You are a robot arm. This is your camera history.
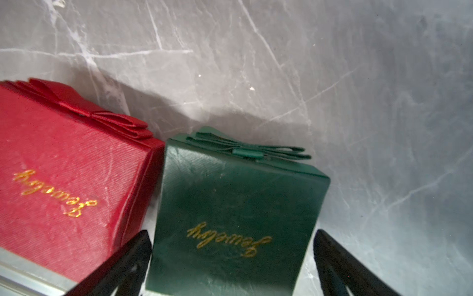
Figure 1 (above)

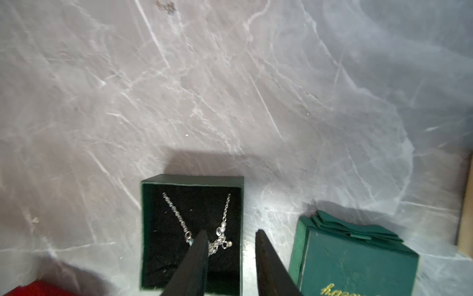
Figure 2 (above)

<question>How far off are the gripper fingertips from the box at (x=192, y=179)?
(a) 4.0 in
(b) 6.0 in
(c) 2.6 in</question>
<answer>c</answer>
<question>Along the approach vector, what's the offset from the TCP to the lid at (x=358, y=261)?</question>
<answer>0.7 in</answer>
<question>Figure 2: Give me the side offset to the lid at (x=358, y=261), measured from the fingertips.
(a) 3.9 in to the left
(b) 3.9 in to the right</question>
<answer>b</answer>
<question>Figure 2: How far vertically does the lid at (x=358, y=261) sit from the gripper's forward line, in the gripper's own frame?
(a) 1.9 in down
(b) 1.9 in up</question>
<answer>a</answer>
